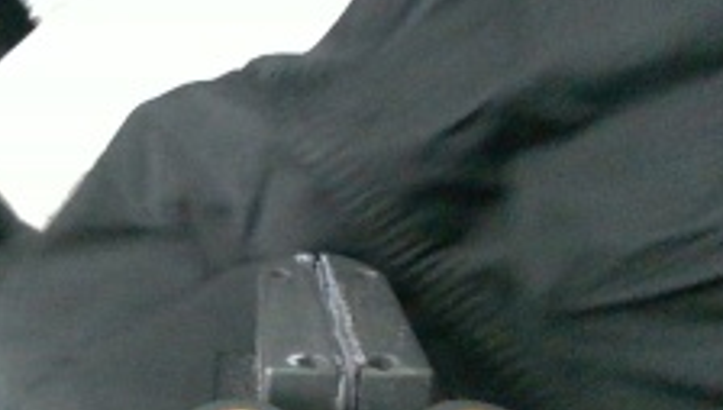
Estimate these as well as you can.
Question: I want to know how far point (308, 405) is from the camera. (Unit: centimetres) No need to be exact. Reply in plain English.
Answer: From where the picture was taken, point (308, 405) is about 8 centimetres away.

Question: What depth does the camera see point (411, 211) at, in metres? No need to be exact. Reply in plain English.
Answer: Along the camera's viewing axis, point (411, 211) is 0.14 metres out.

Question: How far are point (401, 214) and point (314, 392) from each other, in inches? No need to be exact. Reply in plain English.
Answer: Measured point to point, point (401, 214) and point (314, 392) are 3 inches apart.

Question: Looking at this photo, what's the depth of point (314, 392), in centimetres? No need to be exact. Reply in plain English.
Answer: Point (314, 392) has a depth from the camera of 8 centimetres.

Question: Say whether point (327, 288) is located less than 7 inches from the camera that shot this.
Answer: Yes

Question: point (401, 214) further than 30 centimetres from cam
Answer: No

